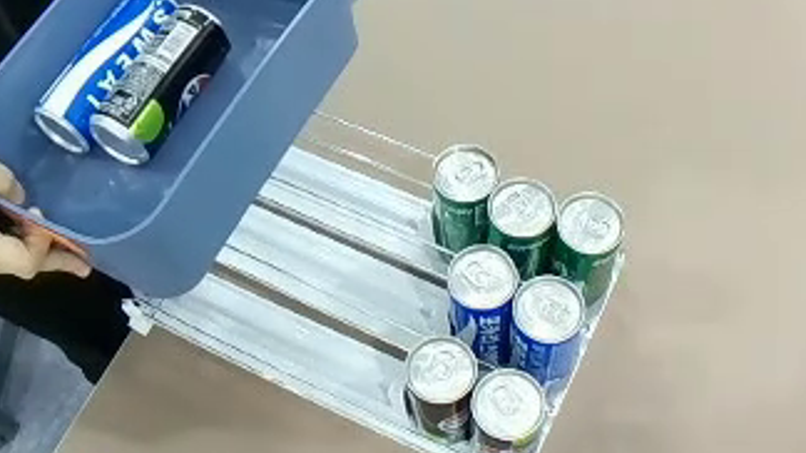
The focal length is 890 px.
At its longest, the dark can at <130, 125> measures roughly 4.8 in.
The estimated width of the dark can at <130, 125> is 1.9 in.
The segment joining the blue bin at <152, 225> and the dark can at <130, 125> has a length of 4.0 in.
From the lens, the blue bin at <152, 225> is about 20.4 in away.
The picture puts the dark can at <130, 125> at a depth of 23.0 in.
